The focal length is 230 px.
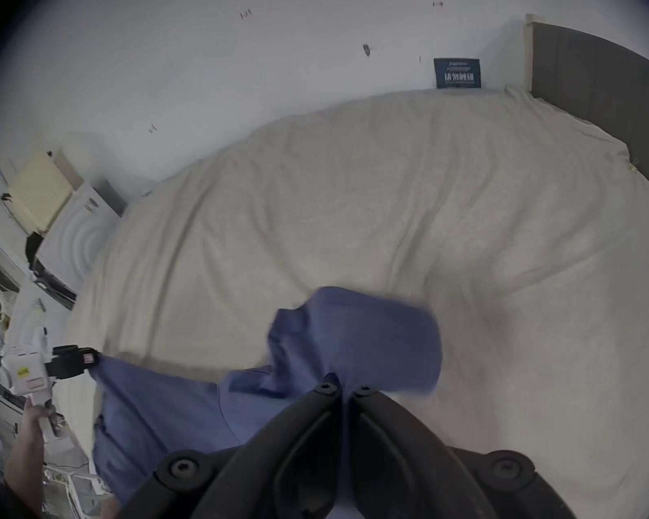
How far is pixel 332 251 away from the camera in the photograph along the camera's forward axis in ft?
0.919

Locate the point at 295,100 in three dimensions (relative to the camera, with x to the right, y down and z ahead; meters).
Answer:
(-0.120, -0.596, 0.739)

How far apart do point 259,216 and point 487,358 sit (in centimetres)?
37.3

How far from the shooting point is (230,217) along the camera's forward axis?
0.417 m

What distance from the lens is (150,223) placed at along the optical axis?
620mm

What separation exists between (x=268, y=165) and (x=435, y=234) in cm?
41.4

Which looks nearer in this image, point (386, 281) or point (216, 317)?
point (386, 281)

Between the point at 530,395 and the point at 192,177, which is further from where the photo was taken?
the point at 192,177

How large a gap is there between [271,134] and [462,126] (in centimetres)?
55.5

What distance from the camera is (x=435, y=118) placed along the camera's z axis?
0.426 metres

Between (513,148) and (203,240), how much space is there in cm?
59.4

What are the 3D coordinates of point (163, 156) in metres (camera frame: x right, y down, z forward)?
(-0.824, -0.531, 0.921)

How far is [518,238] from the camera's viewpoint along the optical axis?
19.9 centimetres

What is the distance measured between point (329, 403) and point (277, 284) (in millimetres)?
212

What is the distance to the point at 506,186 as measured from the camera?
0.244m

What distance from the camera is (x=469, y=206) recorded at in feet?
0.815

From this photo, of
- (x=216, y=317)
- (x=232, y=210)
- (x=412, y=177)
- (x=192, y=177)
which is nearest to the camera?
(x=216, y=317)

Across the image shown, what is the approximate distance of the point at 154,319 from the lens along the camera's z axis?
0.333 meters

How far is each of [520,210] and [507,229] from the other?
0.041 metres

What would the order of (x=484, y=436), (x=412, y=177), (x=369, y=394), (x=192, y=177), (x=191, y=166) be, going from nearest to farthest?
(x=369, y=394) → (x=484, y=436) → (x=412, y=177) → (x=192, y=177) → (x=191, y=166)

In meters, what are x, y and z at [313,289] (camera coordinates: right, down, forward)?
(-0.013, 0.033, 0.256)

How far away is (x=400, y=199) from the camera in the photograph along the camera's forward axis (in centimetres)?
29.4

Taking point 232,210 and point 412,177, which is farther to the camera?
point 232,210
